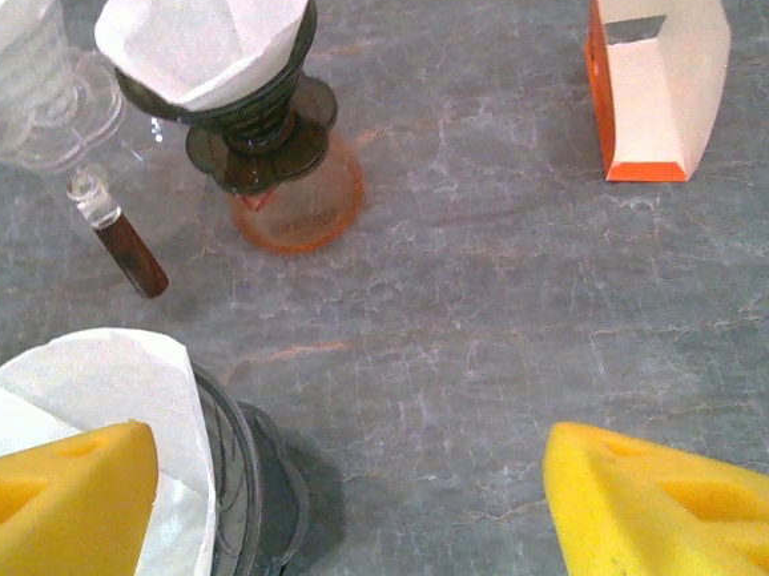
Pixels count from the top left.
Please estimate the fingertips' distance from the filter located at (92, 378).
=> 11.9 centimetres in a straight line.
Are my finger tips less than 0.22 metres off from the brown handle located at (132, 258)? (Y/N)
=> N.
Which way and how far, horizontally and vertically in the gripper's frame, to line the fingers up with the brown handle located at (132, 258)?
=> Shift 13.9 centimetres left and 7.7 centimetres down.
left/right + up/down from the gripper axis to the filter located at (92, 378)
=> Go 8.7 centimetres left and 4.2 centimetres down.
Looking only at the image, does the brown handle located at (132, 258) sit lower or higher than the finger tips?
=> In the image, the brown handle located at (132, 258) appears higher than the finger tips.
